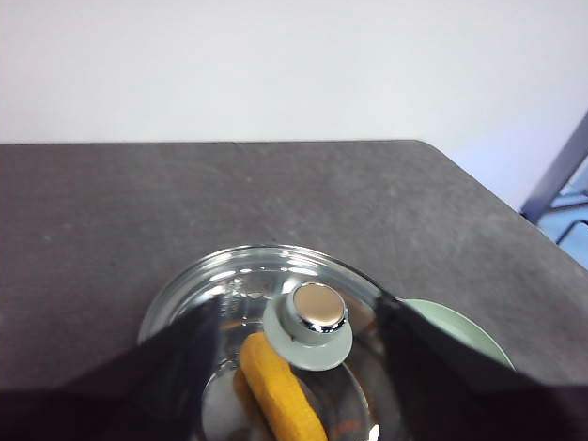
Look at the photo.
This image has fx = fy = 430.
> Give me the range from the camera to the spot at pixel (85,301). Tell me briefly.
Roughly 0.478 m.
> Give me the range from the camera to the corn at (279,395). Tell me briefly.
Roughly 0.327 m.
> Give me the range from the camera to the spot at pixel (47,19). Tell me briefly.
Roughly 0.579 m.
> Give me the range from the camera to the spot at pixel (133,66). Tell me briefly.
Roughly 0.670 m.
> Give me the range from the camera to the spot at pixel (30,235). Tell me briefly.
Roughly 0.532 m.
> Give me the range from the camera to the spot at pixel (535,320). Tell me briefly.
Roughly 0.655 m.
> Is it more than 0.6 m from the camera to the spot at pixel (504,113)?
yes
